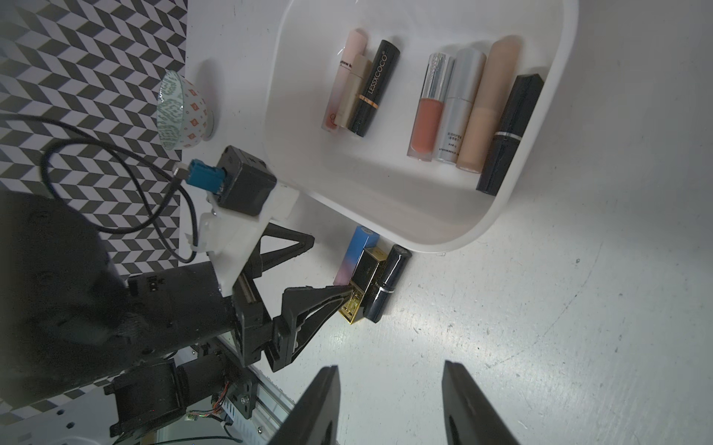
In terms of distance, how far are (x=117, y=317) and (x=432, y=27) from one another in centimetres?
30.6

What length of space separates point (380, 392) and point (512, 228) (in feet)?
0.649

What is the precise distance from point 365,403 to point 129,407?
314mm

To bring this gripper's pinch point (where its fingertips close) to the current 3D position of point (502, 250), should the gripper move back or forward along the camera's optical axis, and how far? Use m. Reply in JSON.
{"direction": "forward", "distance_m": 0.098}

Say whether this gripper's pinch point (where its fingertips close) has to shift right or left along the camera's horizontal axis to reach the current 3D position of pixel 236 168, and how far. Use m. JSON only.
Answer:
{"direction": "left", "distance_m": 0.096}

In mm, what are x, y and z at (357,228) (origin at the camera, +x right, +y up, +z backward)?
(-17, 3, -256)

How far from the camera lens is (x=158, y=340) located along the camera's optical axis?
17.8cm

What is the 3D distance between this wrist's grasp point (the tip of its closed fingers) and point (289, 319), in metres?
0.140

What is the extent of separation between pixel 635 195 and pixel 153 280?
1.085ft

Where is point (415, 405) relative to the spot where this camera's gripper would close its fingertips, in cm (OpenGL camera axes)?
(3.4, -10.3, -14.2)

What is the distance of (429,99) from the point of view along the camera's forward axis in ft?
0.663

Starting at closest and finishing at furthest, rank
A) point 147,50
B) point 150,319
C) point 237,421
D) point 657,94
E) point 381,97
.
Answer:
point 657,94
point 150,319
point 381,97
point 237,421
point 147,50

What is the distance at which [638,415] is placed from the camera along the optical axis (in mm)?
153

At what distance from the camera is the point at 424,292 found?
0.748ft

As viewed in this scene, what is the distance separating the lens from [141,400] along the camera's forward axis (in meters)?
0.330

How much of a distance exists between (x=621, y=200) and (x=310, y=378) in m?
0.342

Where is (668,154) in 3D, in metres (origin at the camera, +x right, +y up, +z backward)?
(0.169, 0.043, -0.143)

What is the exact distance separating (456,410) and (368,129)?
23.7 centimetres

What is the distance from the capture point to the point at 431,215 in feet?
0.726

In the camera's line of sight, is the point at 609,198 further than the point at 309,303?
No

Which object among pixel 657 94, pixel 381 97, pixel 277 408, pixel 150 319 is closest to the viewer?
pixel 657 94

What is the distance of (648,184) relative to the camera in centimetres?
14.8

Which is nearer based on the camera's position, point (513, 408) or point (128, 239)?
point (513, 408)

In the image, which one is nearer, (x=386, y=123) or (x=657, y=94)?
(x=657, y=94)

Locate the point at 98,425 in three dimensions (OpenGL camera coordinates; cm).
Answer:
(-33.6, -21.8, -30.2)

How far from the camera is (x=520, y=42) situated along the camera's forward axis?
17.5 centimetres

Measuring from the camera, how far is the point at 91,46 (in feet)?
1.433
